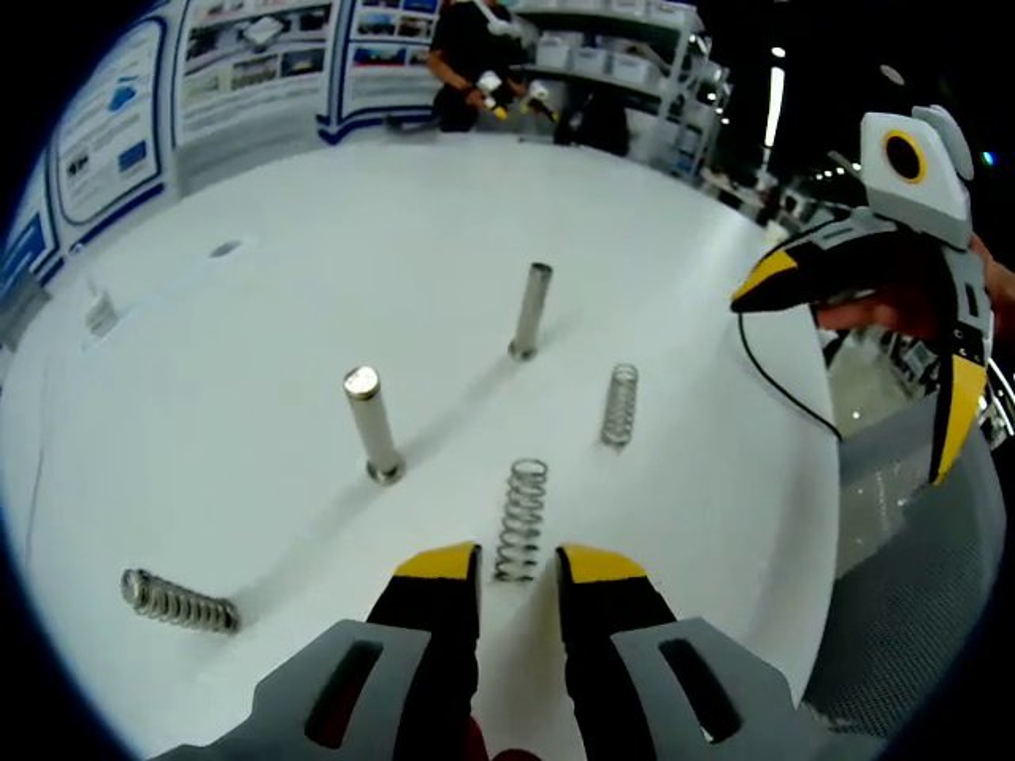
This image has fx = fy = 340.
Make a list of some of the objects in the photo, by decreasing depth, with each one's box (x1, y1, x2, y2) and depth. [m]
1. metal pin: [509, 263, 552, 360]; 0.190 m
2. metal spring: [601, 363, 639, 449]; 0.165 m
3. metal spring: [493, 458, 549, 582]; 0.123 m
4. metal pin: [344, 366, 404, 485]; 0.093 m

